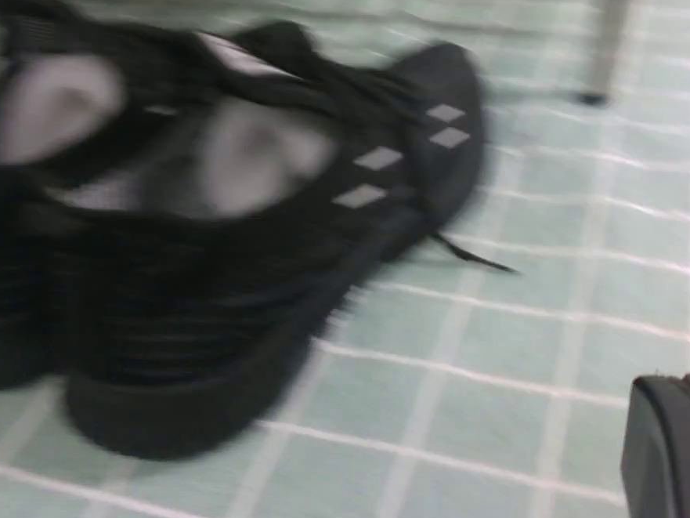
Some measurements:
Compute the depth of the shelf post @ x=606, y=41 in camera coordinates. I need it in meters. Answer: The shelf post @ x=606, y=41 appears at a camera distance of 0.383 meters.
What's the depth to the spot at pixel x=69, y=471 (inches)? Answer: From the lens, the spot at pixel x=69, y=471 is about 10.3 inches away.
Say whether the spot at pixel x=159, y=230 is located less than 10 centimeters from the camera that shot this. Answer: no
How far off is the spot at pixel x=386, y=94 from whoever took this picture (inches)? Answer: The spot at pixel x=386, y=94 appears at a camera distance of 11.5 inches.
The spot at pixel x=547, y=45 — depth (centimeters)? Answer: The z-distance from the camera to the spot at pixel x=547, y=45 is 46.6 centimeters.
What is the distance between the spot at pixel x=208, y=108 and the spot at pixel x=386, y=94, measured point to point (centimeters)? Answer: The spot at pixel x=208, y=108 and the spot at pixel x=386, y=94 are 7.2 centimeters apart.
